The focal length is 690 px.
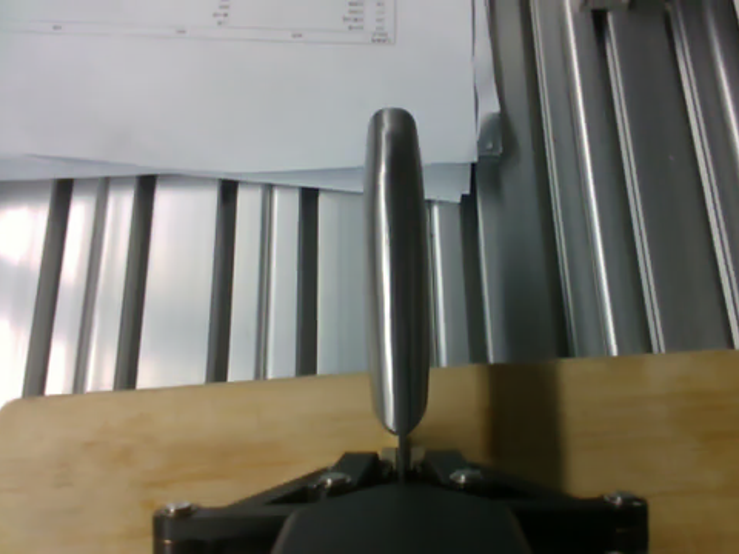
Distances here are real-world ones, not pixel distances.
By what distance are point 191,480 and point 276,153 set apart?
0.519 ft

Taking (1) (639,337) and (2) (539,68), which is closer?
(1) (639,337)

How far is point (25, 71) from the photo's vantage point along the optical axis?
1.184ft

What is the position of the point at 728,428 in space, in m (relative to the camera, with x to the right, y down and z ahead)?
(0.152, 0.064, 0.287)

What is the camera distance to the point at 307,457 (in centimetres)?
28.8

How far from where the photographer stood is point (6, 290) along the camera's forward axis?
337 mm

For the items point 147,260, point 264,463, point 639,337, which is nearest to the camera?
point 264,463

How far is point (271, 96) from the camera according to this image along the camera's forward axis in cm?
35.9

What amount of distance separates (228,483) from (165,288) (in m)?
0.10

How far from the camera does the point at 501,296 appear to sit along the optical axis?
32.8 centimetres

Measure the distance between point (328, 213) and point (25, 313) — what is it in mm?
147

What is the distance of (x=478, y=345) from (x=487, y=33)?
170 mm

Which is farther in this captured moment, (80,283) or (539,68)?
(539,68)

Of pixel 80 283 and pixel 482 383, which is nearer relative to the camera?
pixel 482 383

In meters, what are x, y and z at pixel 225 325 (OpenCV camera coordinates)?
(-0.067, 0.023, 0.329)

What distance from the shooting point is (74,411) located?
296 millimetres

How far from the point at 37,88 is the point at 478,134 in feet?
0.72

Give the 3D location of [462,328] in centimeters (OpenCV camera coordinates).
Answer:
(4.4, 2.4, 32.4)

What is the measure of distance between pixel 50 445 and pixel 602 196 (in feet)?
0.90

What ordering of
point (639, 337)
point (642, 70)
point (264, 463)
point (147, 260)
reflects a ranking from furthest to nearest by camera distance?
point (642, 70) → point (147, 260) → point (639, 337) → point (264, 463)

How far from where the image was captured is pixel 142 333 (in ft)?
1.07

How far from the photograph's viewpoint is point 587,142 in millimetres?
354

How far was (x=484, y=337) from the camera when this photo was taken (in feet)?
1.06
